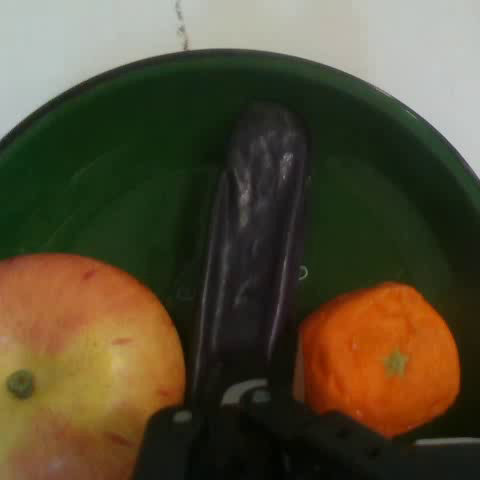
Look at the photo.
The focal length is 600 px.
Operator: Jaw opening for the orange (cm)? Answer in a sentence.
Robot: The width across the orange works out to 5.3 centimeters.
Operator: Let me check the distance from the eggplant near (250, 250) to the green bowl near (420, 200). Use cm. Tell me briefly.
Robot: Straight-line distance, the eggplant to the green bowl: 7.8 centimeters.
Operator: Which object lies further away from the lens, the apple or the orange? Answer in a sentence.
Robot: Given the apple and the orange, the farther one from the lens is the orange.
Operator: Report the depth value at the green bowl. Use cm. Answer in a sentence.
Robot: The range from the camera to the green bowl is 25.1 centimeters.
